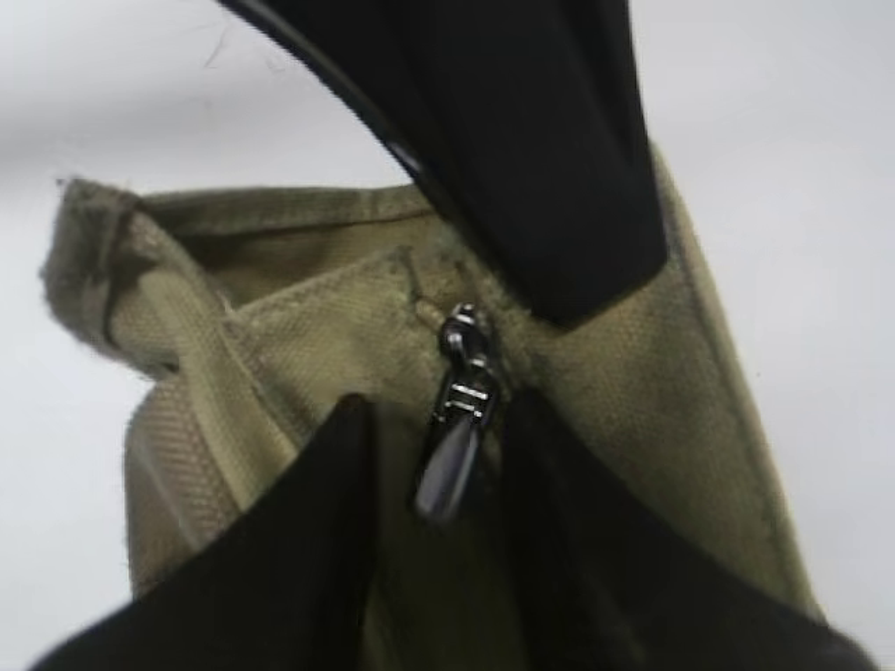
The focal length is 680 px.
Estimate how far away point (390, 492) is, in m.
0.12
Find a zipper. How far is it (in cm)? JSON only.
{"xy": [467, 399], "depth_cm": 11.6}
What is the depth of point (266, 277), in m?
0.13
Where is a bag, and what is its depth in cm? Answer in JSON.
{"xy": [582, 467], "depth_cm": 9.2}
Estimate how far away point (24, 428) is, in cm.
28.4
